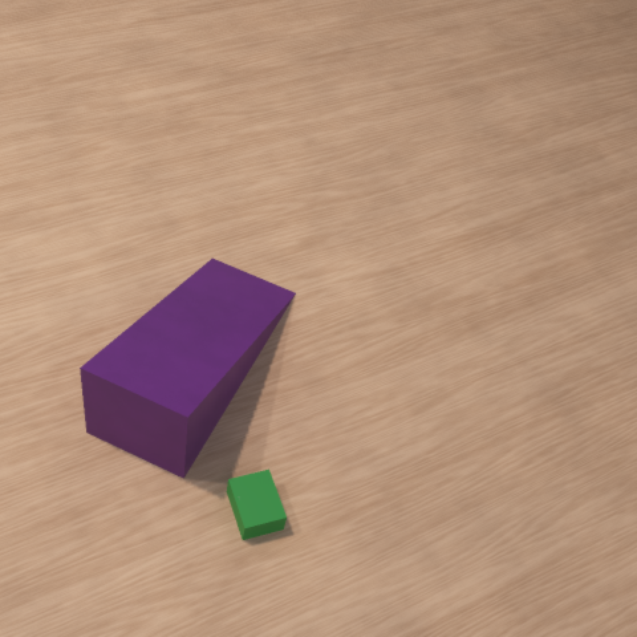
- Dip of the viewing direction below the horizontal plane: 50 degrees
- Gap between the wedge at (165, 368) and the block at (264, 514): 27 mm
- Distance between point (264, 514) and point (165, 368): 103 mm
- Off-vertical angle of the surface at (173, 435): 0 degrees
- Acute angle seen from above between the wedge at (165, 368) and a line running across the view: 67 degrees
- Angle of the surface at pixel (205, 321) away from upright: 68 degrees
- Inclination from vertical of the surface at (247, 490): 90 degrees
